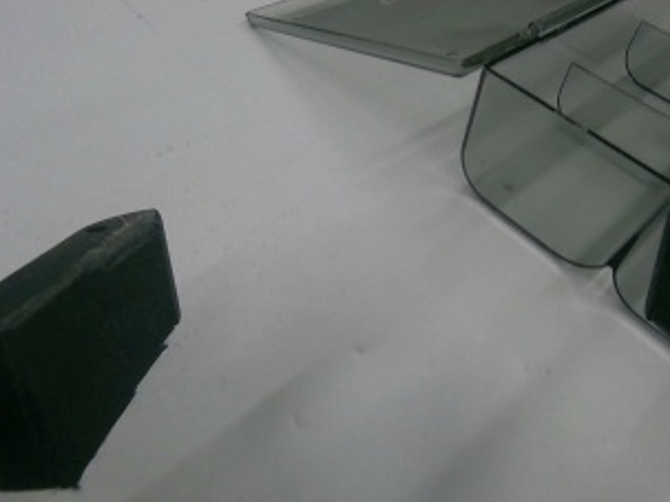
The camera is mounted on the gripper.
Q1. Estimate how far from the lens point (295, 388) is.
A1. 12.3 centimeters

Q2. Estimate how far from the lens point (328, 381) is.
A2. 12.4 centimeters

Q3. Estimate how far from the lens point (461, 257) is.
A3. 14.9 centimeters

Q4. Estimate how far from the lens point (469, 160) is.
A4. 15.9 centimeters

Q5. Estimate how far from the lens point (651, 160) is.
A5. 18.0 centimeters

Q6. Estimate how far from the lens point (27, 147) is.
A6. 17.0 centimeters

